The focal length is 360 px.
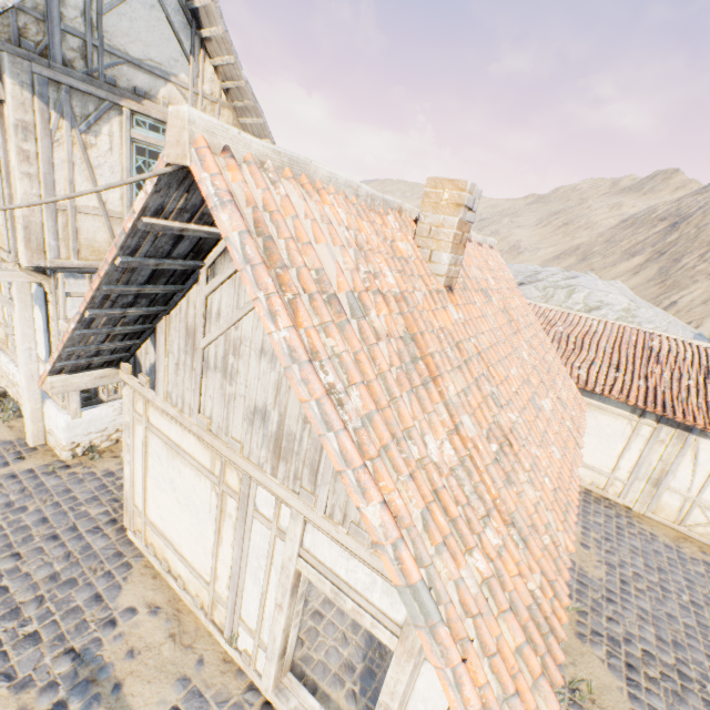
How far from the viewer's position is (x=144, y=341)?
457 centimetres

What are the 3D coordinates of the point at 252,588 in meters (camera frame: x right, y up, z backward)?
(-1.25, -2.83, -4.31)

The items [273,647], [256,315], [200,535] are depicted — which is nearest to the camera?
[256,315]

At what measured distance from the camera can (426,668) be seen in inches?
118

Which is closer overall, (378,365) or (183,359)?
(378,365)

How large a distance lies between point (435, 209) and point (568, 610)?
24.0 ft

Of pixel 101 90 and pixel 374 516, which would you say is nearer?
pixel 374 516

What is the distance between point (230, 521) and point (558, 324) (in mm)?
11543

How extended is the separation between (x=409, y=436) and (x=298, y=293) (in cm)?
122

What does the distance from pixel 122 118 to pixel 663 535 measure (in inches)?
595

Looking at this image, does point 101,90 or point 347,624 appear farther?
point 101,90

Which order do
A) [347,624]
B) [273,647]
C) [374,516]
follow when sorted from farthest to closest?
[347,624] > [273,647] > [374,516]

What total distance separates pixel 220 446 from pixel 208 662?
10.2 feet

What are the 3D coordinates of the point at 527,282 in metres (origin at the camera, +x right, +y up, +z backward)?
(11.19, 4.71, -23.03)

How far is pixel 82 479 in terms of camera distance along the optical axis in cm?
704

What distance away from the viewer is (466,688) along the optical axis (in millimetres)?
1799

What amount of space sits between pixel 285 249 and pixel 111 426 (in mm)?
7875

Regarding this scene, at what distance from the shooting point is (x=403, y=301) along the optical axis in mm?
3275

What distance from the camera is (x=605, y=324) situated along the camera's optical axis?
38.4 feet

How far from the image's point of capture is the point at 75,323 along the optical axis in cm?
360

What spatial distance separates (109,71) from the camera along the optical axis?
6082 millimetres

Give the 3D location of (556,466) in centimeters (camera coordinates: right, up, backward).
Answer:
(251, -139, -442)

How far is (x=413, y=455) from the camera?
2.36 m
